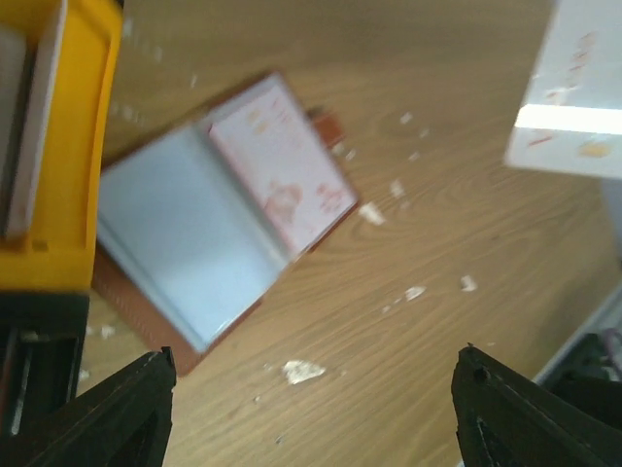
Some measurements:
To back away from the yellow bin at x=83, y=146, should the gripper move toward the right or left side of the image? right
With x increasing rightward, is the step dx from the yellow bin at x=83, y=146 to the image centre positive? yes
